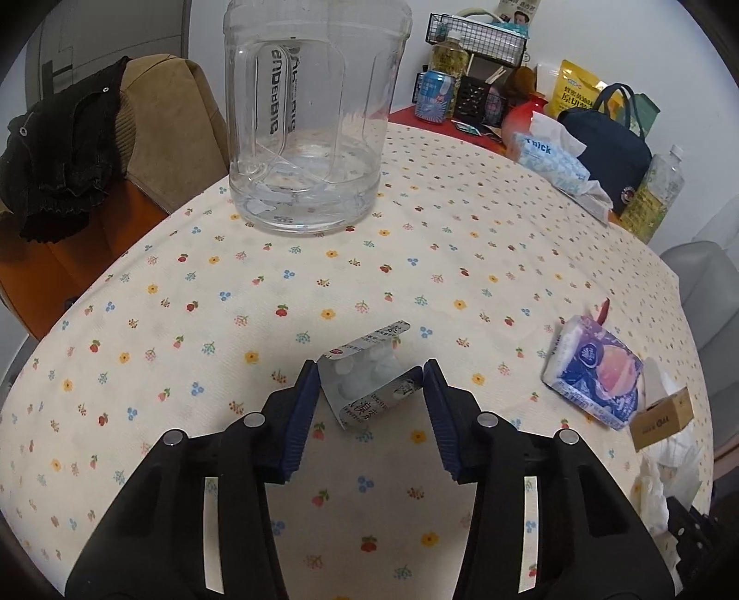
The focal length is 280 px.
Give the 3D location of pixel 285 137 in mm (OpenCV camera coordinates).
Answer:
(-50, -95, 147)

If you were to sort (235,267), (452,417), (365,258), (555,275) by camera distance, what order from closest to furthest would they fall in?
(452,417) → (235,267) → (365,258) → (555,275)

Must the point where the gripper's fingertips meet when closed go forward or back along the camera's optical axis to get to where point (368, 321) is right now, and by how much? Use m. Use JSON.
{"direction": "forward", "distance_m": 0.024}

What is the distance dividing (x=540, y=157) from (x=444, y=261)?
331 mm

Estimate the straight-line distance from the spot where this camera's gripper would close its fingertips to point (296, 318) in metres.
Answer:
0.048

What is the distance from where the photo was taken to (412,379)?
0.122m

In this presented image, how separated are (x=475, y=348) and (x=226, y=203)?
21.7 centimetres

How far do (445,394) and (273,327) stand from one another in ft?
0.306

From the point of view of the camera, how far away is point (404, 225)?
8.61 inches

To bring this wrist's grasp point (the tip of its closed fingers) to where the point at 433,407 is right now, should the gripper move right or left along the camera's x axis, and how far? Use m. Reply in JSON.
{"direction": "right", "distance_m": 0.024}

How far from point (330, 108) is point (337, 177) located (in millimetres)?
49

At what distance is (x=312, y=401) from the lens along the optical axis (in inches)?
4.07

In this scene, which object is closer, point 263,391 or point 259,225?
point 263,391

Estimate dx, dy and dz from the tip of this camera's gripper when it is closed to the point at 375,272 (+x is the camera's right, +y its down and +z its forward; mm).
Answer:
(4, -49, 49)

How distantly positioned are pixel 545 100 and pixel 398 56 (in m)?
0.465

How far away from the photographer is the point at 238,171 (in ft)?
0.545

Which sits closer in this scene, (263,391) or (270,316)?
(263,391)

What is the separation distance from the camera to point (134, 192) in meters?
0.290

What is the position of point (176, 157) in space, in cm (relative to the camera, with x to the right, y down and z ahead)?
(-24.7, -17.7, 27.0)

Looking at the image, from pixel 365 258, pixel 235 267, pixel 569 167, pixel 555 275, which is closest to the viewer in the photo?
pixel 235 267

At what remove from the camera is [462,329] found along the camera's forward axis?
0.160 m

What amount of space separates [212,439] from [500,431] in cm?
8.8

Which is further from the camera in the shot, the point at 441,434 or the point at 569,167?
the point at 569,167

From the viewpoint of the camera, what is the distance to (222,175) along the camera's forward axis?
0.333 metres

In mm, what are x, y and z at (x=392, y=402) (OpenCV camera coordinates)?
(10, 48, 119)

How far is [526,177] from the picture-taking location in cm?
35.5

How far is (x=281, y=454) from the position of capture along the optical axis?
0.066 m
